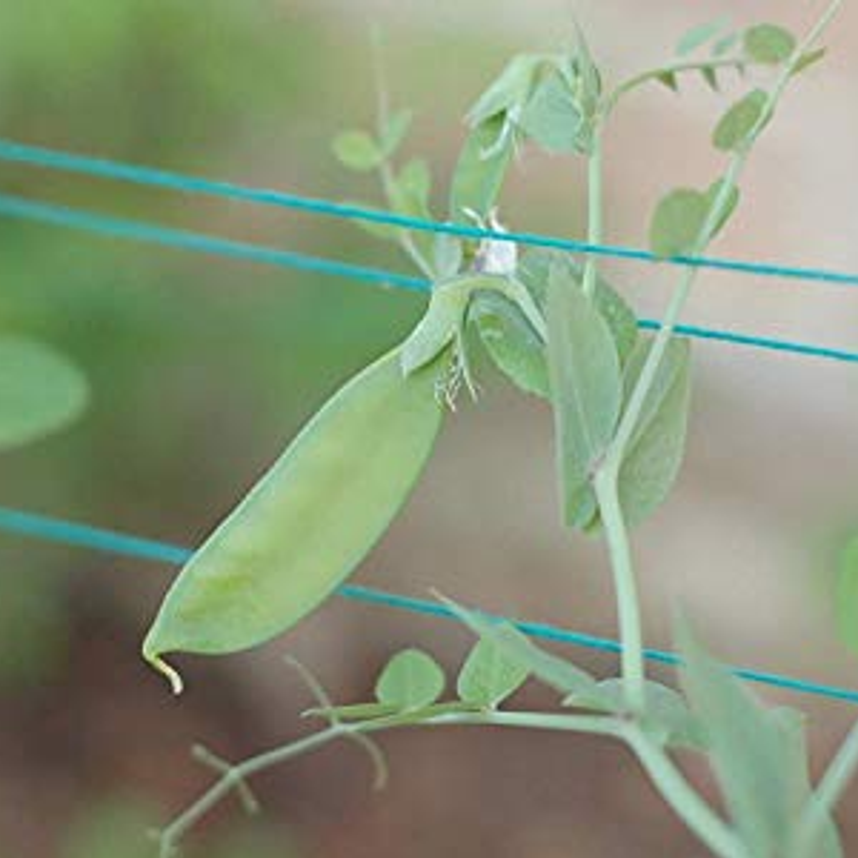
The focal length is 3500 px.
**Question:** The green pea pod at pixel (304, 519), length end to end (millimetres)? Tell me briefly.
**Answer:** 65 mm or so.

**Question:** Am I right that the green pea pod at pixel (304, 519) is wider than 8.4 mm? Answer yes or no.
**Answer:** yes

